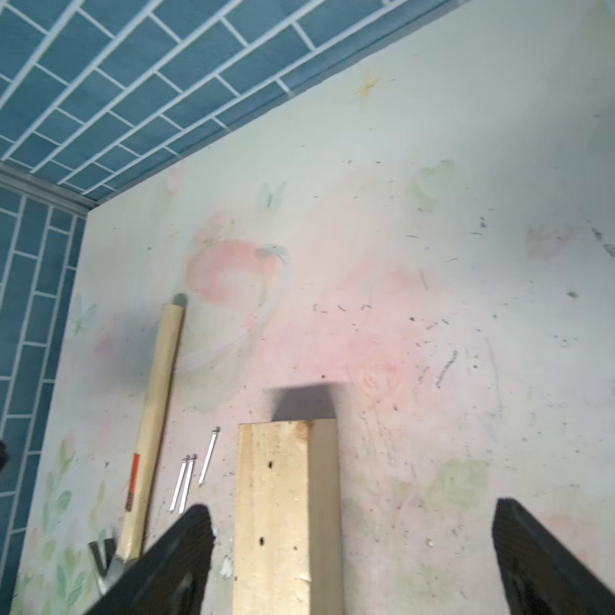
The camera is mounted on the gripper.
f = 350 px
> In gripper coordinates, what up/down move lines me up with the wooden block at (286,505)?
5.9 inches down
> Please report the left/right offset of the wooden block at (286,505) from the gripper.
1.8 inches to the left
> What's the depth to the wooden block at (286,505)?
about 10.4 inches
